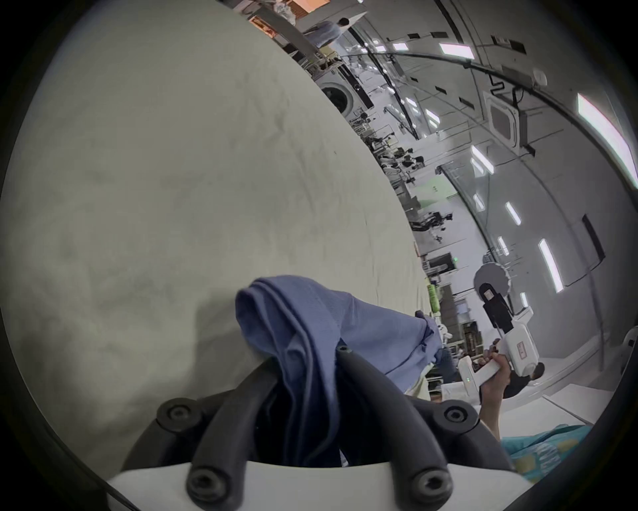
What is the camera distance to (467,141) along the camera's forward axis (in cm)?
486.8

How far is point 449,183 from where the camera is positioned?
15.111ft

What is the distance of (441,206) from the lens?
181.18 inches

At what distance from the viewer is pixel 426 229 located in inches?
165.92

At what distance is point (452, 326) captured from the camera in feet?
8.98

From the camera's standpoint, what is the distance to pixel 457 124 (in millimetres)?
4920

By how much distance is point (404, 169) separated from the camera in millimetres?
4457

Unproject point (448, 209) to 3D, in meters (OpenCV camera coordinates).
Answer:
(3.644, -1.317, 4.432)

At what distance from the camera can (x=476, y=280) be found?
9.586 feet

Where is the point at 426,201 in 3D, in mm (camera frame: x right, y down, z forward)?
(3173, -1609, 4880)

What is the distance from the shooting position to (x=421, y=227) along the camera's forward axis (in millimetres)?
4219
